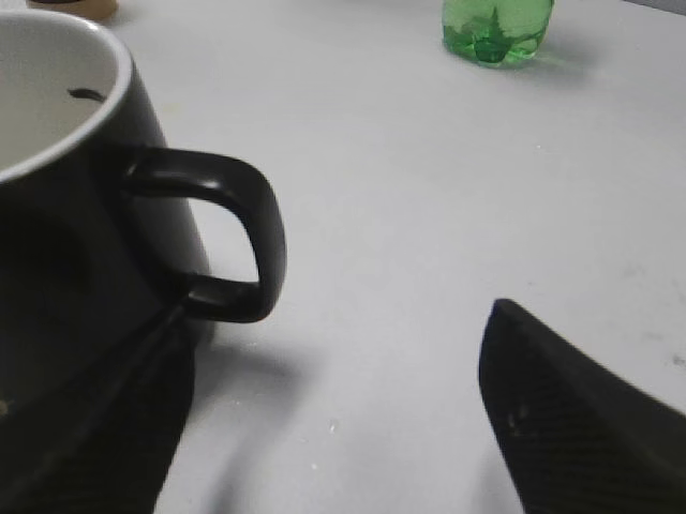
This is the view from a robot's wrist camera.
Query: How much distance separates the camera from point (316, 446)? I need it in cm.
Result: It's roughly 14.9cm from the lens.
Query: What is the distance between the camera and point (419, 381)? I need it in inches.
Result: The depth is 6.4in.
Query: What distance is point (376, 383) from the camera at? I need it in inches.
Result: Estimated at 6.4in.
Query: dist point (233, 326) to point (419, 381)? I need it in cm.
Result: That's roughly 6.4cm.
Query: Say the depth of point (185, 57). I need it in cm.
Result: It's about 30.1cm away.
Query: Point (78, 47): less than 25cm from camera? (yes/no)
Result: yes
